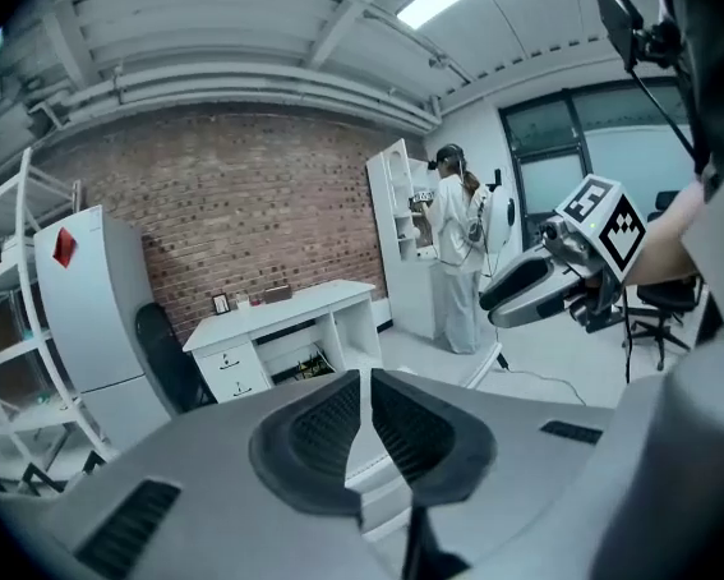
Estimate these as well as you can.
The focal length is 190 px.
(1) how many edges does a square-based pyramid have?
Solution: 8 edges
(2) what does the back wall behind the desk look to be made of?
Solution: It looks like it's made of brick.
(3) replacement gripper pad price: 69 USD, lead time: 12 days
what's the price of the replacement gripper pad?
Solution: The replacement gripper pad costs 69 USD.
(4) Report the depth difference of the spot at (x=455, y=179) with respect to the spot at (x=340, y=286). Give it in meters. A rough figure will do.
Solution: -0.4m.
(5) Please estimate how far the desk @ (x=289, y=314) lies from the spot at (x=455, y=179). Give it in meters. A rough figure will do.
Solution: 1.3m.
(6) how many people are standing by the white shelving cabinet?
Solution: One person
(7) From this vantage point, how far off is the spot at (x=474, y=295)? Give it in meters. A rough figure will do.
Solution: 1.4m.
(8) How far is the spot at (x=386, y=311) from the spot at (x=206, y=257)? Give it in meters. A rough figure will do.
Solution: 1.8m.
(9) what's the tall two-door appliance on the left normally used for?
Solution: It's a fridge, used for keeping food and drinks cold.
